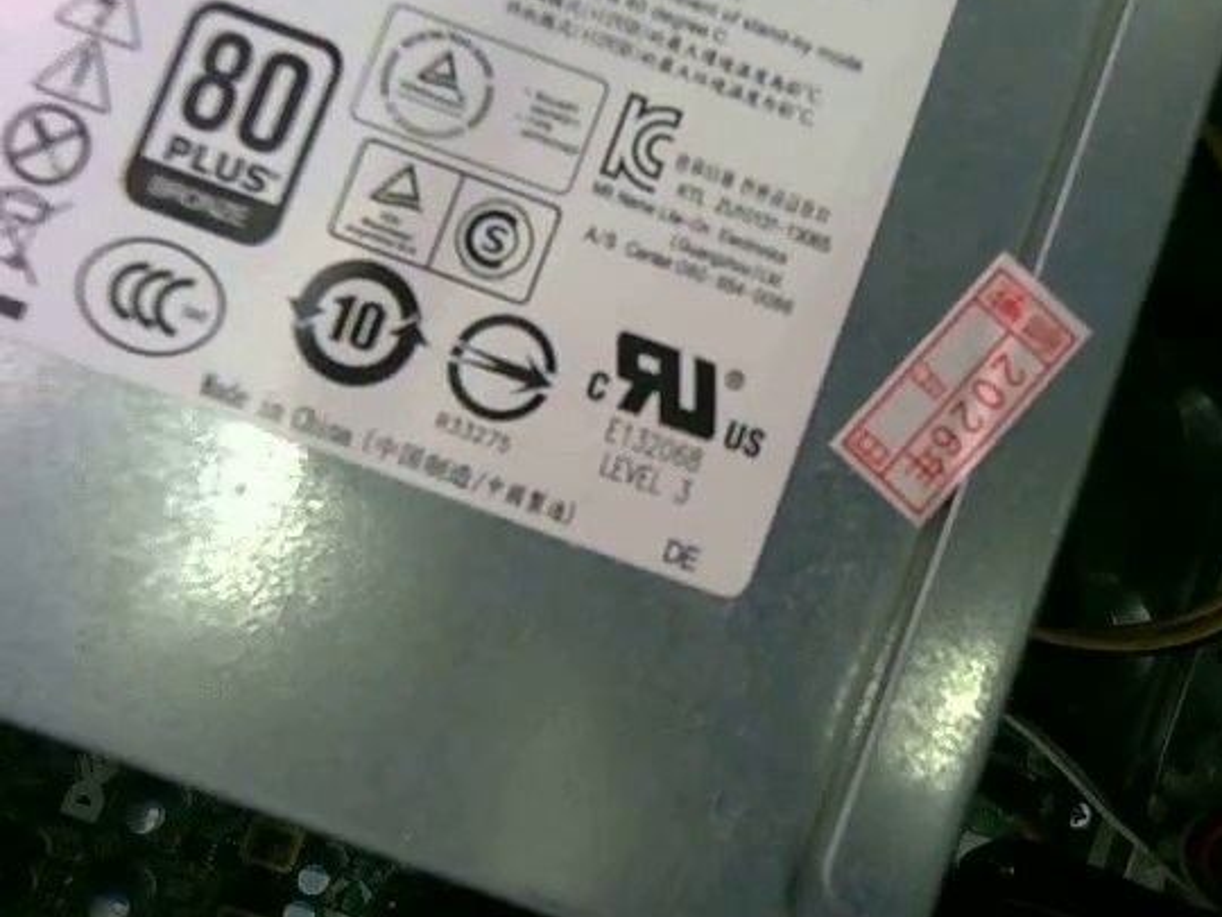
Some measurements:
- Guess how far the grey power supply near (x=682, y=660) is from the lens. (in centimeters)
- The grey power supply near (x=682, y=660) is at a depth of 4.9 cm.
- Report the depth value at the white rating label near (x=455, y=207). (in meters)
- The distance from the camera to the white rating label near (x=455, y=207) is 0.050 m.
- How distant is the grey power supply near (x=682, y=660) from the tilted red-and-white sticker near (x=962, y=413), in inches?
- The distance from the tilted red-and-white sticker near (x=962, y=413) to the grey power supply near (x=682, y=660) is 0.8 in.
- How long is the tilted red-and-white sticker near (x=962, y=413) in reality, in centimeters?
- Physically, the tilted red-and-white sticker near (x=962, y=413) is about 1.5 cm in length.
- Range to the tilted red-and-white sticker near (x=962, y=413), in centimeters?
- The range from the camera to the tilted red-and-white sticker near (x=962, y=413) is 5.1 cm.
